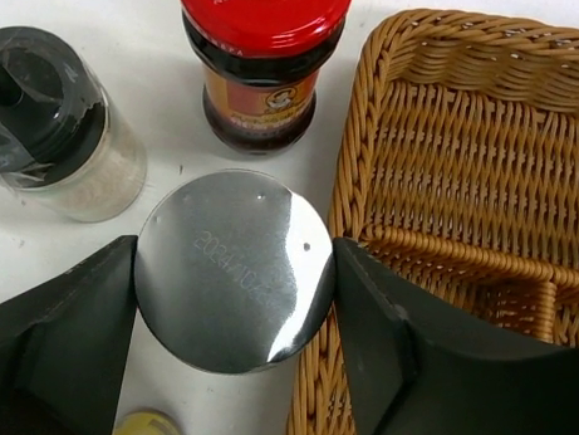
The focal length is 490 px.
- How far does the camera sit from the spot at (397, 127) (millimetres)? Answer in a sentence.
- Measured from the camera, the spot at (397, 127) is 300 millimetres away.
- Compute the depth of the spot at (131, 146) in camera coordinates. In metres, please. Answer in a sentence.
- From the lens, the spot at (131, 146) is about 0.256 metres away.
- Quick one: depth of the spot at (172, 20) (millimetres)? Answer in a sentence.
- The spot at (172, 20) has a depth from the camera of 308 millimetres.
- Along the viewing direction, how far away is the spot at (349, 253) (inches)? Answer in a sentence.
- The spot at (349, 253) appears at a camera distance of 5.1 inches.
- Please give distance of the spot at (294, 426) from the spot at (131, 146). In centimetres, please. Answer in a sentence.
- The spot at (131, 146) lies at a distance from the spot at (294, 426) of about 16.0 centimetres.
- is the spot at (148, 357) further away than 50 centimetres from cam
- no
